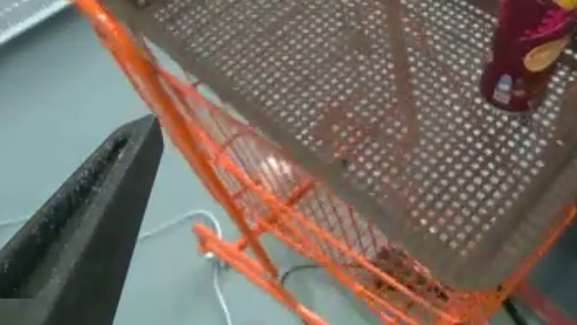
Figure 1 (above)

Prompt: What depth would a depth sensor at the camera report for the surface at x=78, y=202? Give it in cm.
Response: 10.0 cm.

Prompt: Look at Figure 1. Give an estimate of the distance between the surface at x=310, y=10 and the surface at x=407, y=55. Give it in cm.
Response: 13.2 cm.

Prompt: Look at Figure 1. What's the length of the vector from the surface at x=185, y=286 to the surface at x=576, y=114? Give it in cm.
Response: 98.4 cm.

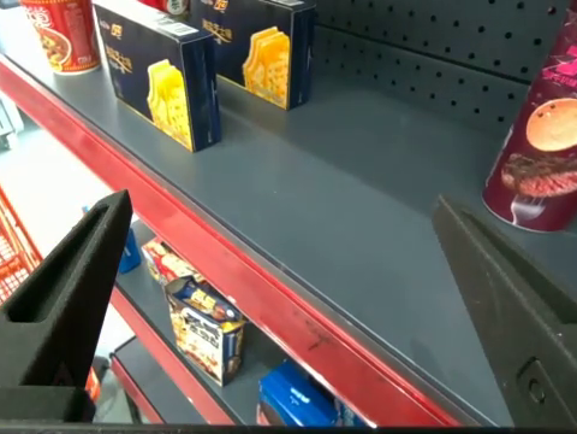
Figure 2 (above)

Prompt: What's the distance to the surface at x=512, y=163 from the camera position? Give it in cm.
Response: 29.8 cm.

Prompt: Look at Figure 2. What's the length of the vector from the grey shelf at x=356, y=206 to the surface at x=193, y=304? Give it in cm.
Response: 30.4 cm.

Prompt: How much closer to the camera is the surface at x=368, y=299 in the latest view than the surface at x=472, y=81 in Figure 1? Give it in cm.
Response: 27.5 cm.

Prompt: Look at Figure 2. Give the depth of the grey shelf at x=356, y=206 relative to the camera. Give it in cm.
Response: 34.5 cm.

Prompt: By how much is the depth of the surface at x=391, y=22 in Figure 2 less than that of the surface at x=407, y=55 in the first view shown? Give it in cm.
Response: 12.0 cm.

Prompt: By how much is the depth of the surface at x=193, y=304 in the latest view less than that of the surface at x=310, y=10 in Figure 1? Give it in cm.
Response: 9.2 cm.

